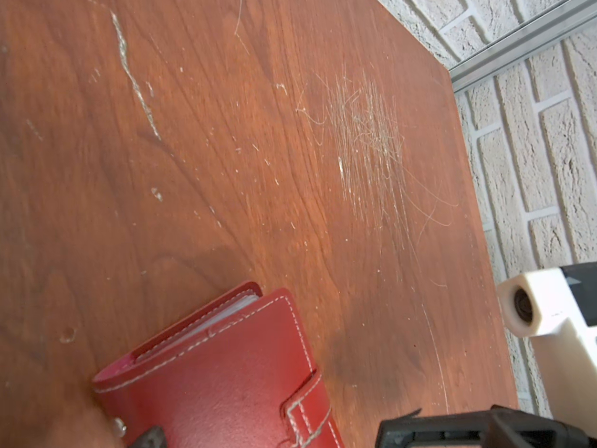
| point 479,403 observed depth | 338 millimetres |
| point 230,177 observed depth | 179 millimetres |
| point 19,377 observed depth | 104 millimetres |
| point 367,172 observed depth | 279 millimetres |
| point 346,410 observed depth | 194 millimetres |
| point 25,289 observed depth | 112 millimetres |
